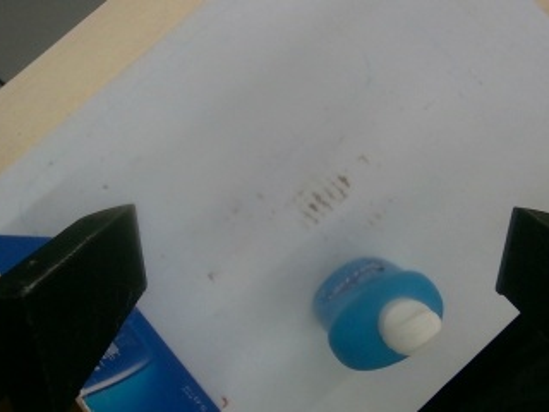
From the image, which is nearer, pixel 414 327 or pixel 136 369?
pixel 414 327

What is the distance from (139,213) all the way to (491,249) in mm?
392

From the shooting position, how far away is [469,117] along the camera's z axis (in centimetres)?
41.6

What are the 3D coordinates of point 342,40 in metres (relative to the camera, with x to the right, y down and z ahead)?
(0.078, -0.191, 0.427)

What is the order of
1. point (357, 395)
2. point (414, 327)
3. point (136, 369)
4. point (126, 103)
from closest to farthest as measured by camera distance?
1. point (414, 327)
2. point (136, 369)
3. point (357, 395)
4. point (126, 103)

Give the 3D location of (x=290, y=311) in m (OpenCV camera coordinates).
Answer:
(0.018, 0.115, 0.405)

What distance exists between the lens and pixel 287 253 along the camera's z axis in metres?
0.410

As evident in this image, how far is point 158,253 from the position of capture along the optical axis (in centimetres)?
41.3

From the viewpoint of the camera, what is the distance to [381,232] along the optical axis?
40.9 cm

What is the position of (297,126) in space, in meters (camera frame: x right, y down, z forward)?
(0.026, -0.090, 0.420)

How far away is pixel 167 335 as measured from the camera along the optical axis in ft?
1.329

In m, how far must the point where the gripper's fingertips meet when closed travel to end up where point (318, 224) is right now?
0.301

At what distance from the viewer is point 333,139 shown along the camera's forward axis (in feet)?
1.372

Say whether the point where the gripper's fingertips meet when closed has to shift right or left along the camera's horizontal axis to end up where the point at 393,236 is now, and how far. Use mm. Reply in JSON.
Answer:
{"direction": "right", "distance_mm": 120}

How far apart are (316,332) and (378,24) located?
1.167 ft

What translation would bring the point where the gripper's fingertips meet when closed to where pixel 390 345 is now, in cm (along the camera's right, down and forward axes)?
(5.6, 7.5, 10.4)

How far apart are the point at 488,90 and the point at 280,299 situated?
1.097 feet

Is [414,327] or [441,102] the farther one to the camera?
[441,102]

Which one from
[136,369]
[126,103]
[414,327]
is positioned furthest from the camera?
[126,103]

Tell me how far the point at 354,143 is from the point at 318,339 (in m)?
0.219

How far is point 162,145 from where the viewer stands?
16.61 inches

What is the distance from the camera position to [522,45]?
0.421 meters

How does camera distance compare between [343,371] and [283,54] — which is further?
[283,54]

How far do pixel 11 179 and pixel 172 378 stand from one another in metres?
0.285

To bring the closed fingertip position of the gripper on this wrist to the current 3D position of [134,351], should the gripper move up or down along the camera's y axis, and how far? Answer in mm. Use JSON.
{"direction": "down", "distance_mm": 124}

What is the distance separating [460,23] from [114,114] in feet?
1.354

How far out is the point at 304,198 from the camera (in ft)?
1.358
